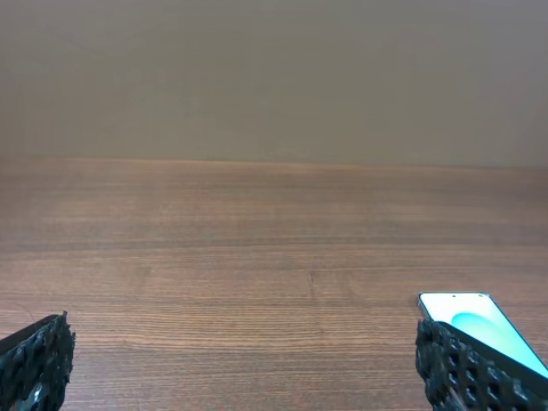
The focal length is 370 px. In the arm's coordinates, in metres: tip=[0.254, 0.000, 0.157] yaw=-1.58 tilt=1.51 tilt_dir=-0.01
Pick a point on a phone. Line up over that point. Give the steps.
Phone: pixel (480, 320)
Going straight down, the gripper lands: below the picture
Offset right in the picture ≈ 0.207 m
Offset up in the picture ≈ 0.165 m
Picture right, in the arm's axes = (cos(yaw), sin(yaw)) = (cos(-1.58), sin(-1.58)) = (-0.009, -1.000)
Picture up, in the arm's axes = (-sin(yaw), cos(yaw)) = (1.000, -0.009)
Move = offset right × picture right + offset up × picture up = 0.207 × (-0.009, -1.000) + 0.165 × (1.000, -0.009) = (0.163, -0.208) m
Goal = tip + move = (0.254, 0.000) + (0.163, -0.208) = (0.417, -0.208) m
Distance to move = √(0.163² + (-0.208)²) = 0.264 m
Already lined up (within 0.02 m)? 0.264 ≥ 0.02, so no
